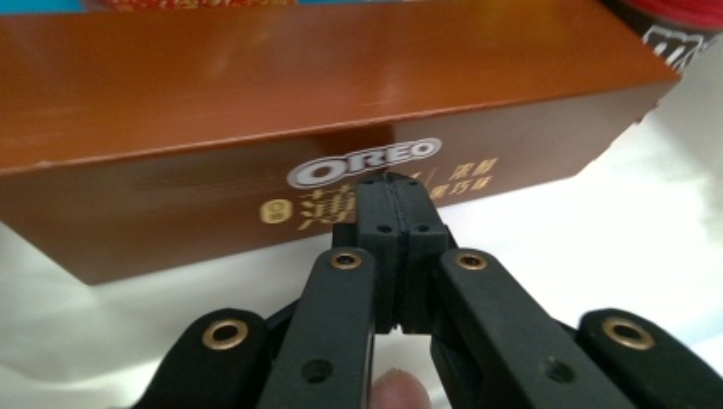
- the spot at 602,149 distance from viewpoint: 6 inches
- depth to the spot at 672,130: 7 inches
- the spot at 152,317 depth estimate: 4 inches
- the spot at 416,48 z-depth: 4 inches
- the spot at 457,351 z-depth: 3 inches
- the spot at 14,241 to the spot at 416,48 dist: 5 inches
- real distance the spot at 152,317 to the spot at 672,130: 9 inches
